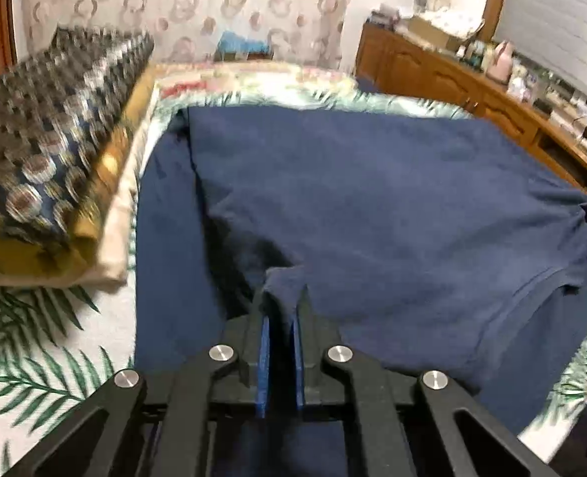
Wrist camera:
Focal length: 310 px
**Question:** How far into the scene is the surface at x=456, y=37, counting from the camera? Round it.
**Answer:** 136 centimetres

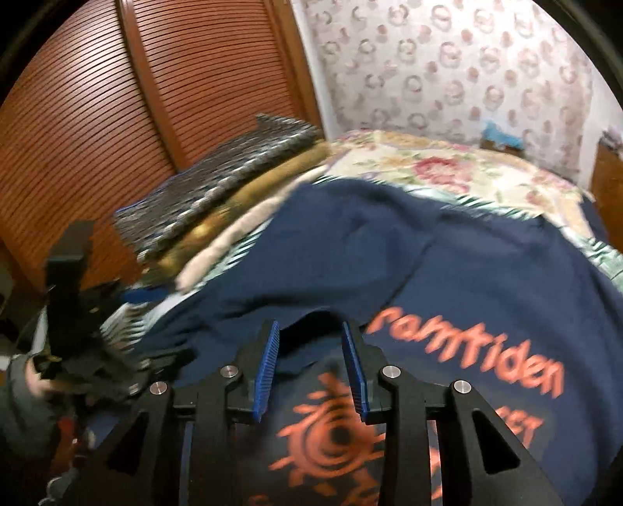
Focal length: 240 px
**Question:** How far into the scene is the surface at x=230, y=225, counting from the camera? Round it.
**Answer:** 23 centimetres

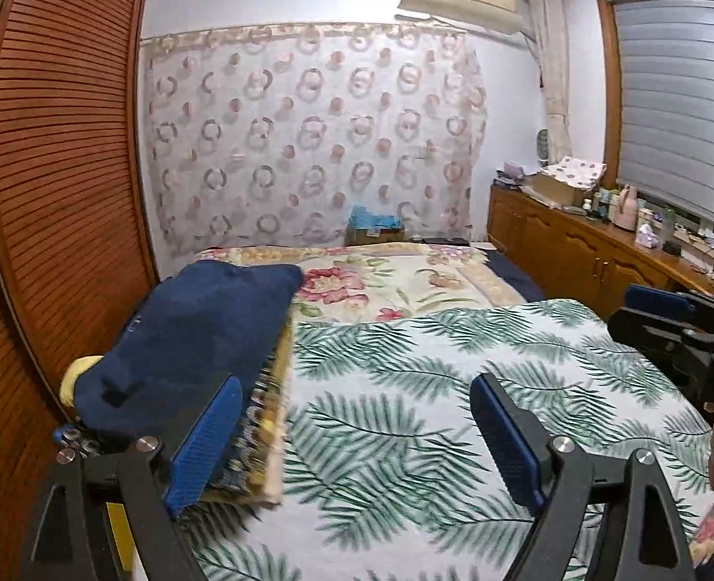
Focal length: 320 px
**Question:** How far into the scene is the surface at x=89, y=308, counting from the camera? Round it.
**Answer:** 67 centimetres

